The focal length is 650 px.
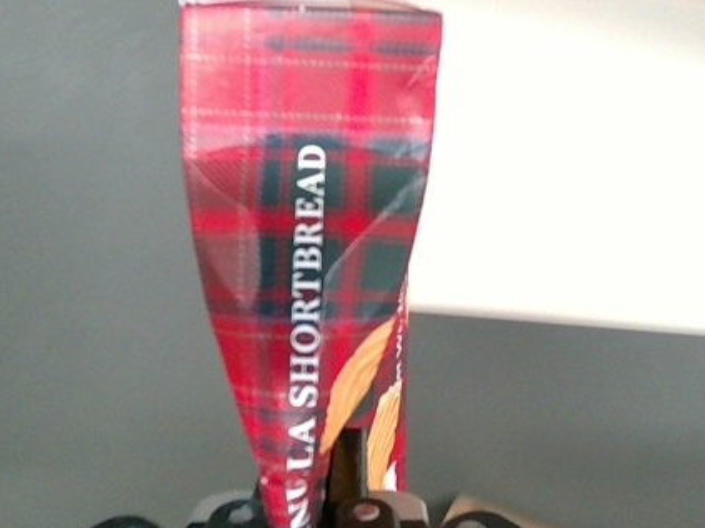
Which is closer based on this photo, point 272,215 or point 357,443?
point 272,215

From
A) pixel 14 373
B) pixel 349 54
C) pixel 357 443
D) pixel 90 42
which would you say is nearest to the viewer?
pixel 349 54

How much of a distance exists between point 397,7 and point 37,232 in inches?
16.64

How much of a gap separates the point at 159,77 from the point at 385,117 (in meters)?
0.383

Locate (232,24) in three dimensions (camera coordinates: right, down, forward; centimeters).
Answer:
(-1.7, -3.3, 8.9)

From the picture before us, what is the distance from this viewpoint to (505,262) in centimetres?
49.7

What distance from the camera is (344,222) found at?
0.094 m

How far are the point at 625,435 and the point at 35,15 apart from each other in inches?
21.73

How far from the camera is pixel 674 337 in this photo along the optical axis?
53.3 centimetres

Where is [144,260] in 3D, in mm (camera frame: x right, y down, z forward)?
(-148, -2, 460)

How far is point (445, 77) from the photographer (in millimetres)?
459

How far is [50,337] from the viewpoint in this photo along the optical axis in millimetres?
465

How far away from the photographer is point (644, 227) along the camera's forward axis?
0.505 m

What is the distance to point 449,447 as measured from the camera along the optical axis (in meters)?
0.528

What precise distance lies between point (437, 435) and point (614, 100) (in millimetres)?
294

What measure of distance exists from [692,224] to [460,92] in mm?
220

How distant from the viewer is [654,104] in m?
0.483

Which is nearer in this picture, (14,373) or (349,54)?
(349,54)

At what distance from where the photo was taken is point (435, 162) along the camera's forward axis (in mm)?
471

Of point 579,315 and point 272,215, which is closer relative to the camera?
point 272,215

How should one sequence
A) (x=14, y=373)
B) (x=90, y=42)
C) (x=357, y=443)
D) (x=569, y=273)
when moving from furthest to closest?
(x=569, y=273)
(x=14, y=373)
(x=90, y=42)
(x=357, y=443)

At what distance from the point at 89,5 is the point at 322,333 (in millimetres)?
405

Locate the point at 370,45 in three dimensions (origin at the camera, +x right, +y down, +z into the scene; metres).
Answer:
(0.003, -0.031, 0.090)
